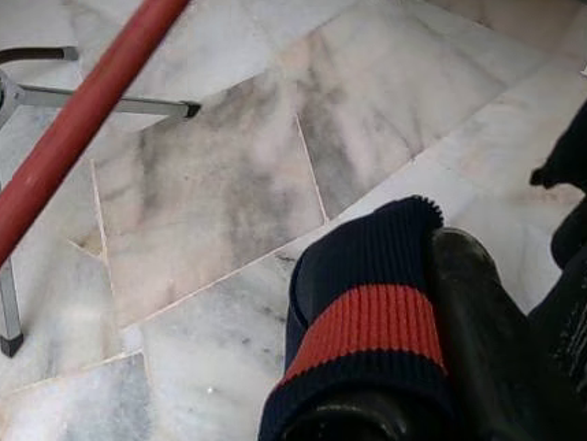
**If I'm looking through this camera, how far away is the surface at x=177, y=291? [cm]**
I'd say 80.2 cm.

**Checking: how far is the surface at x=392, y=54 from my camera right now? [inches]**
Its depth is about 35.3 in.

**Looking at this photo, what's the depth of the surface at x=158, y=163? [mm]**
896 mm.

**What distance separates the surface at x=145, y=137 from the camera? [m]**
About 0.919 m from the camera.

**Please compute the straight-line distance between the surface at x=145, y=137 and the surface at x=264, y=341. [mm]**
That's roughly 399 mm.

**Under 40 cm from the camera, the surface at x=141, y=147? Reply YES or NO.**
NO

